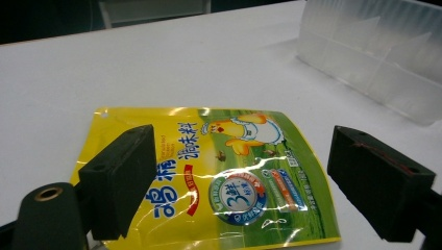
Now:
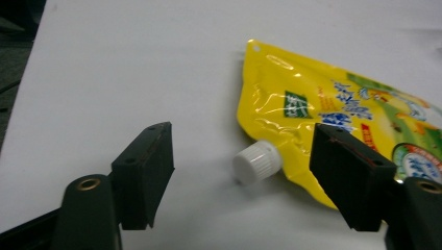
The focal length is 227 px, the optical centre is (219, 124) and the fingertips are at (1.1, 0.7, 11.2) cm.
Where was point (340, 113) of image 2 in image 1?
[170, 159]
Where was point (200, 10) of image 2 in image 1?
[63, 87]
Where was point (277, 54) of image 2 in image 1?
[125, 115]
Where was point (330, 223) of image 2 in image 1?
out of view
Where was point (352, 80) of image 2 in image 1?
[201, 116]
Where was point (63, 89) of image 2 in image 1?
out of view
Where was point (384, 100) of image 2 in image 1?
[219, 130]
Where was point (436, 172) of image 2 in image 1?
[250, 190]
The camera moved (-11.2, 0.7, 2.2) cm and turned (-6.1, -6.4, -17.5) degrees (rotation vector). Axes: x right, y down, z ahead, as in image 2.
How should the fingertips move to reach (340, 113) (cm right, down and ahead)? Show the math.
Same point in image 1: (170, 159)
Lens distortion: small
Corrected for the turn = (170, 159) rotated by (6.1, 6.4, 17.5) degrees = (192, 122)
Parallax in x = 192 - 340 = -148 px
Pixels from centre = 192 - 219 = -27 px
Depth = (focal length * move right - pixels from centre * move ahead) / parallax = (227 * (-11.2) - (-27) * 2.2) / (-148) = (-2542.4 - (-59.4)) / (-148) = -2483 / (-148) = 16.8 cm
Right of the camera = (x - centre x) * depth / focal length = (340 - 219) * 16.8 / 227 = 9.0 cm
Down from the camera = (y - centre y) * depth / focal length = (113 - 124) * 16.8 / 227 = -0.8 cm
Offset = (right, down, depth) - fingertips = (9.0, -0.8, 16.8) - (1.1, 0.7, 11.2) = (7.9, -1.5, 5.6) cm
Between the fingers? no
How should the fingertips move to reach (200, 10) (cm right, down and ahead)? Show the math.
Same point in image 1: (63, 87)
Lens distortion: small
Corrected for the turn = (63, 87) rotated by (6.1, 6.4, 17.5) degrees = (114, 25)
Parallax in x = 114 - 200 = -86 px
Pixels from centre = 114 - 219 = -105 px
Depth = (focal length * move right - pixels from centre * move ahead) / parallax = (227 * (-11.2) - (-105) * 2.2) / (-86) = (-2542.4 - (-231)) / (-86) = -2311.4 / (-86) = 26.9 cm
Right of the camera = (x - centre x) * depth / focal length = (200 - 219) * 26.9 / 227 = -2.3 cm
Down from the camera = (y - centre y) * depth / focal length = (10 - 124) * 26.9 / 227 = -13.5 cm
Offset = (right, down, depth) - fingertips = (-2.3, -13.5, 26.9) - (1.1, 0.7, 11.2) = (-3.4, -14.2, 15.7) cm
Between the fingers? no
